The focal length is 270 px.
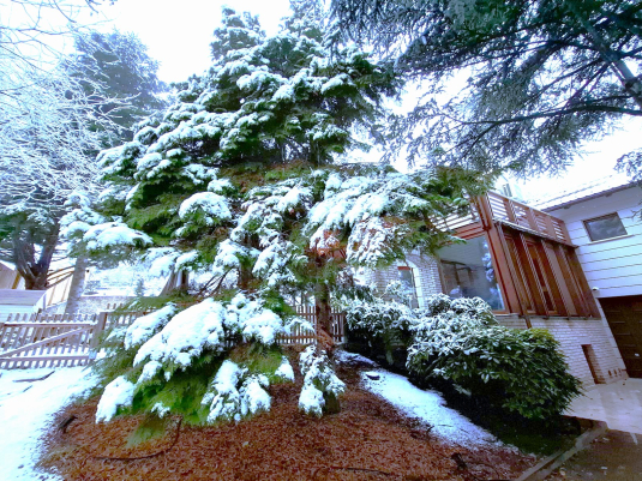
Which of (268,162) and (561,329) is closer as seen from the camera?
(268,162)

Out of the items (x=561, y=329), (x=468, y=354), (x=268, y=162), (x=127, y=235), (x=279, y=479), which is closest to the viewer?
(x=279, y=479)

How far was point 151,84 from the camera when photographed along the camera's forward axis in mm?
11263

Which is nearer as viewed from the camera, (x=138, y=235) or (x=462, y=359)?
(x=138, y=235)

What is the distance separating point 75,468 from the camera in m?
2.47

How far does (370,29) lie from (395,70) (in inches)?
26.8

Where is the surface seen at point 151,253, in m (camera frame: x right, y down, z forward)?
(-1.85, 0.14, 2.96)

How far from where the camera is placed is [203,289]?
11.6 feet

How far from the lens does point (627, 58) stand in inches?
122

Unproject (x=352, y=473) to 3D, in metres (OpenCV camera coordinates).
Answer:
(0.29, 2.13, 2.46)

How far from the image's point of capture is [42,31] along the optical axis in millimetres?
2984

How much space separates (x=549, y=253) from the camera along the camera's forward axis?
7514mm

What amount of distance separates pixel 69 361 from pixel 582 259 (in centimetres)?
1390

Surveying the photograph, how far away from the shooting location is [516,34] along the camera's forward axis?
3330 millimetres

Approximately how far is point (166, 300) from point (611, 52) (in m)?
5.45

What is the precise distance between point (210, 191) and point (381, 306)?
13.0ft

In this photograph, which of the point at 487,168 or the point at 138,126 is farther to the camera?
the point at 138,126

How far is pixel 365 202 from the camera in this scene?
2.49 m

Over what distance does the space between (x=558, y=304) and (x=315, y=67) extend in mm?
8151

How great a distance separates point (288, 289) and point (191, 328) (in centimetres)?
118

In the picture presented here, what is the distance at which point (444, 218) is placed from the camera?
274cm

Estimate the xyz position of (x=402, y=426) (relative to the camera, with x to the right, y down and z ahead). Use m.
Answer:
(1.03, 2.34, 3.38)

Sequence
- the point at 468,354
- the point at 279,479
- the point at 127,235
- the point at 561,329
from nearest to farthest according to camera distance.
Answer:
the point at 279,479, the point at 127,235, the point at 468,354, the point at 561,329
